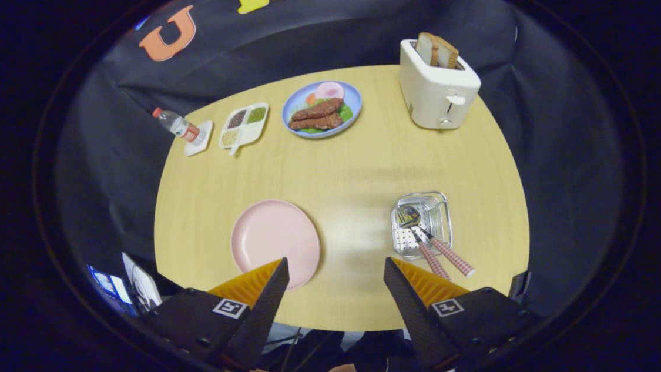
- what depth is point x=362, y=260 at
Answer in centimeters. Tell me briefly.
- 33.0cm or so.
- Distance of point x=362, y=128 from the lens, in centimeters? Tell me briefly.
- It's 41.6cm away.
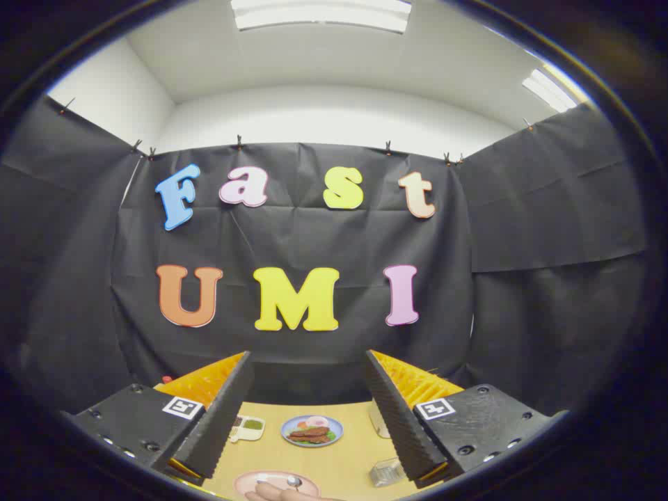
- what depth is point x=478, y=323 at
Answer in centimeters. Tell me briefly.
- 88.2cm or so.
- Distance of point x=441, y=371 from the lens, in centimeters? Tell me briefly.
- It's 87.1cm away.
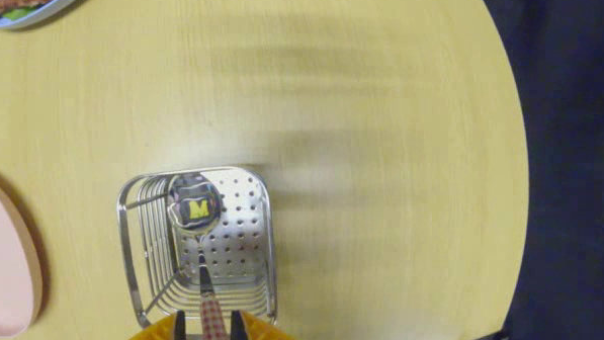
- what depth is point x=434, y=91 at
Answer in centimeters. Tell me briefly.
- 27.8cm or so.
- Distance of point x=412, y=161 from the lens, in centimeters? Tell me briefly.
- It's 27.6cm away.
